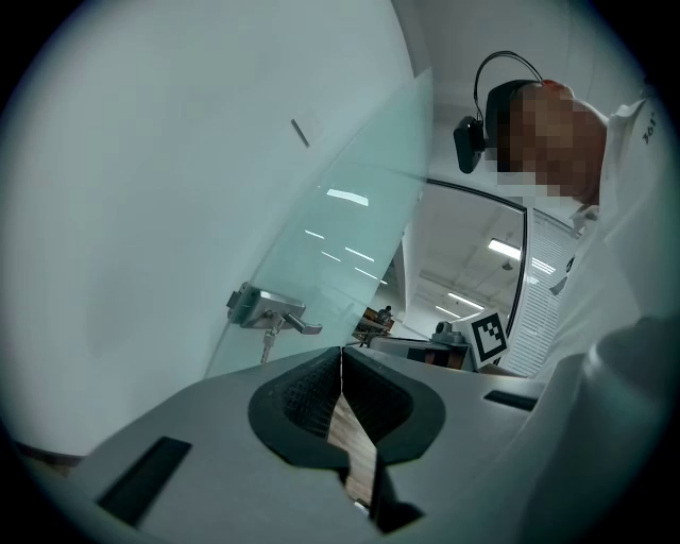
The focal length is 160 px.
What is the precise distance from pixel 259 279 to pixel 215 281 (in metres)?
0.156

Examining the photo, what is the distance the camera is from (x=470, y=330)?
171mm

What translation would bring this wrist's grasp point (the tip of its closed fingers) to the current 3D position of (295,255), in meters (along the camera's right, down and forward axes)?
(-0.096, -0.085, 0.210)

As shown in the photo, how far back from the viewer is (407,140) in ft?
1.898

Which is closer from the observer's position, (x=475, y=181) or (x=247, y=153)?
(x=247, y=153)

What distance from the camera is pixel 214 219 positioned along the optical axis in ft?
0.881

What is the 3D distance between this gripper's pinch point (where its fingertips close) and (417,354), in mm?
160

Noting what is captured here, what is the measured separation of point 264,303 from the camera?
26.2 centimetres

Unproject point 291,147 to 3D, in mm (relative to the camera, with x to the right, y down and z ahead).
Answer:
(-115, -304, 327)

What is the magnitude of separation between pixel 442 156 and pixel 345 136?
1107 mm

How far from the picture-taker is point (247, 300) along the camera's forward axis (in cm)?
24.1

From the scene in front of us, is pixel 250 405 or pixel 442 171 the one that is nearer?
pixel 250 405

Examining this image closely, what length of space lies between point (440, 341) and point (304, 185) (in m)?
0.470

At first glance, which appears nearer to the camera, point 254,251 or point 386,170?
point 254,251

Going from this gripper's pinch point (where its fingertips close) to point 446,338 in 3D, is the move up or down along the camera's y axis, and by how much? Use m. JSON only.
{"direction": "down", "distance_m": 0.048}

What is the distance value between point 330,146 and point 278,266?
39.6 cm

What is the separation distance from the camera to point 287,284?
332 mm

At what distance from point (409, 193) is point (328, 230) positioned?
0.824 meters

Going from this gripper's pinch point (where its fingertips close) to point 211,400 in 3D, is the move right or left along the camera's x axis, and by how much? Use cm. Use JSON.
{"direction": "left", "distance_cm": 6.0}

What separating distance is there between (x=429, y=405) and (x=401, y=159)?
81.5cm

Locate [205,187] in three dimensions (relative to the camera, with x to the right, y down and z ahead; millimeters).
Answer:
(-249, -157, 228)

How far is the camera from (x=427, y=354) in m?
0.199

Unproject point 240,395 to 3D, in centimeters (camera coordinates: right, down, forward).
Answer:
(-4.2, 5.3, 5.2)

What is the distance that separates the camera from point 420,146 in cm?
76.6

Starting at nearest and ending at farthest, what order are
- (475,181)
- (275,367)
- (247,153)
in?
(275,367) → (247,153) → (475,181)

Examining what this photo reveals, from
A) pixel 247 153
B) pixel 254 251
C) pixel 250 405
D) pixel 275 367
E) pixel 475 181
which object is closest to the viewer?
pixel 250 405

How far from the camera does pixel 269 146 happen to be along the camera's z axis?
28.6 cm
